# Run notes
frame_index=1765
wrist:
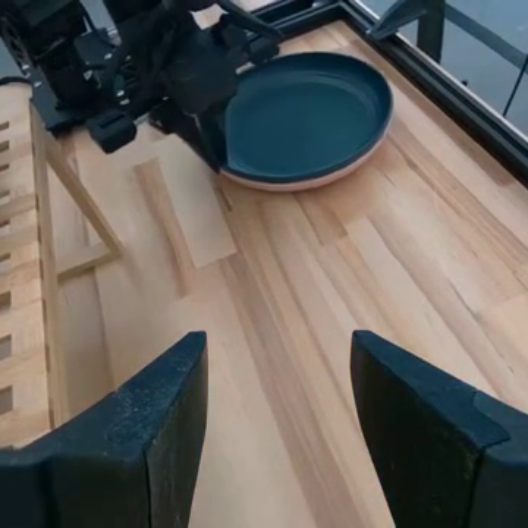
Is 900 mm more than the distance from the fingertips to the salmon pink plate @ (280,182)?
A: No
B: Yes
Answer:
B
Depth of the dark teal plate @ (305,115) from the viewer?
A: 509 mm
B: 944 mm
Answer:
A
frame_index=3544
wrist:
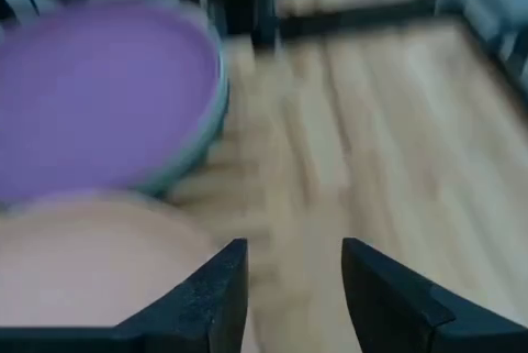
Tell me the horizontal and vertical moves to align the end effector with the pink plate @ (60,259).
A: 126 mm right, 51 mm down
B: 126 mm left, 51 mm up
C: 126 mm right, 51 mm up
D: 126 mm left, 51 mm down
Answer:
D
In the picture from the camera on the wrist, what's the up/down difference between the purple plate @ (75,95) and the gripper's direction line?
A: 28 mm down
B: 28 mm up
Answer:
B
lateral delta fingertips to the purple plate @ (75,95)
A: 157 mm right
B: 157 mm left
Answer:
B
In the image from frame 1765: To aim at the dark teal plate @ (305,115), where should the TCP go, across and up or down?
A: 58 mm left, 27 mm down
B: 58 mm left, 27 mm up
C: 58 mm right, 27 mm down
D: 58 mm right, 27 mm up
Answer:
D
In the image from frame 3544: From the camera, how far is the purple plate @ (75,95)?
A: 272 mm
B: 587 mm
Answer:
A
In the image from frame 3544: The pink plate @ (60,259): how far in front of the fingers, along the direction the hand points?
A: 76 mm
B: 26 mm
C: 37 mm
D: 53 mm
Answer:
A
